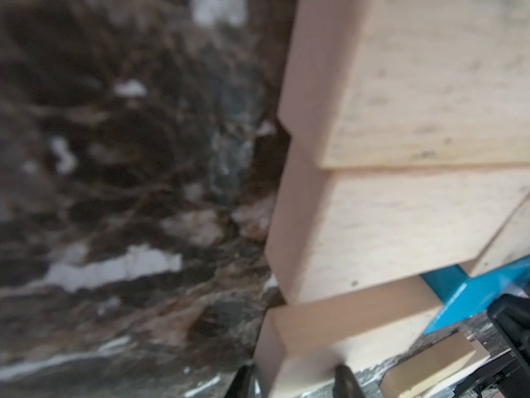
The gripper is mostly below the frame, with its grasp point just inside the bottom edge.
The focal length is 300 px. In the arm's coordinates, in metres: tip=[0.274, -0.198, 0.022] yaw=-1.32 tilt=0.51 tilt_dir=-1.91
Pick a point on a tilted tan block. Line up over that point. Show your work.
Tilted tan block: pixel (339, 330)
Where the gripper would land: (296, 382)
Offset right in the image ≈ 0.013 m
Offset up in the image ≈ 0.025 m
Image right, in the arm's axes = (cos(yaw), sin(yaw)) = (cos(-1.32), sin(-1.32)) = (0.248, -0.969)
Image up, in the arm's axes = (-sin(yaw), cos(yaw)) = (0.969, 0.248)
Move = offset right * image right + offset up * image up = 0.013 * (0.248, -0.969) + 0.025 * (0.969, 0.248) = (0.027, -0.006) m
Target = tip + move = (0.274, -0.198) + (0.027, -0.006) = (0.301, -0.204) m
Length of the move = sqrt(0.027^2 + (-0.006)^2) = 0.028 m
Lined up to begin with (within 0.02 m)? 0.028 >= 0.02, so no
